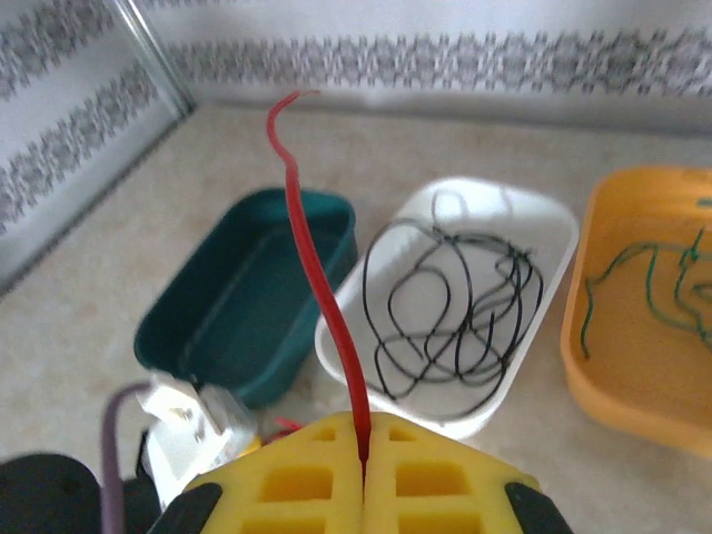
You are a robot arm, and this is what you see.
Estimate the camera's range to the point at column 78, row 43.
(A) 2.088 metres
(B) 0.693 metres
(C) 1.203 metres
(B) 0.693 metres
Would you say the point at column 342, row 466 sits under 0.029 metres away from the camera?
(A) No
(B) Yes
(A) No
Under 0.8 metres from the camera, the point at column 468, row 141?
(A) Yes
(B) No
(A) Yes
